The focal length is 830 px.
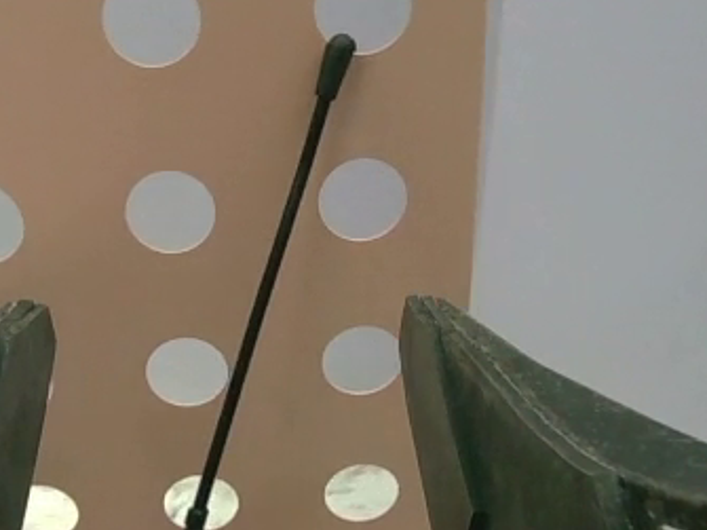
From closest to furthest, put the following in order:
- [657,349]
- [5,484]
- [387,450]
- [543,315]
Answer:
1. [5,484]
2. [387,450]
3. [657,349]
4. [543,315]

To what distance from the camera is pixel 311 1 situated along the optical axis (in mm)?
165

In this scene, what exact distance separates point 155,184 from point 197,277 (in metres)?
0.025

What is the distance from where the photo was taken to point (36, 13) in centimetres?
15.7

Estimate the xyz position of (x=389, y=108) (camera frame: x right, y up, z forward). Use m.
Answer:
(0.007, 0.034, 0.178)

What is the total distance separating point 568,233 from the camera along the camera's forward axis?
652 mm

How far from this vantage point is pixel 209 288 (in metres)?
0.191

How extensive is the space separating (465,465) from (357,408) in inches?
3.99

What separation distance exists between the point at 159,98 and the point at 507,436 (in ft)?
0.355

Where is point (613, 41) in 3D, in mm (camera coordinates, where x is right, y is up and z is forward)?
(180, 157, 593)

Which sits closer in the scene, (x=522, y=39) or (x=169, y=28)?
(x=169, y=28)

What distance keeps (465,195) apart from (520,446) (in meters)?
0.107

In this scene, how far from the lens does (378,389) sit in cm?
21.1

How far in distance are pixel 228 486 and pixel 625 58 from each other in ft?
1.557

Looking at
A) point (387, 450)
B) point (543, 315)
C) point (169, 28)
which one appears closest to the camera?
point (169, 28)

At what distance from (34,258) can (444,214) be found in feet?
0.307

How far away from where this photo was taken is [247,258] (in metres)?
0.189

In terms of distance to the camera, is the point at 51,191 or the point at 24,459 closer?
the point at 24,459

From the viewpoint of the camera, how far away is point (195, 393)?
20.4 cm

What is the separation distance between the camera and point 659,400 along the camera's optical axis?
62.3 centimetres

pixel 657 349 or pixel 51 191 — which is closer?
pixel 51 191

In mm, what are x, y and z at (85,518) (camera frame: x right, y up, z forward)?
(-72, -68, 218)

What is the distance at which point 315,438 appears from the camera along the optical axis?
0.708 feet
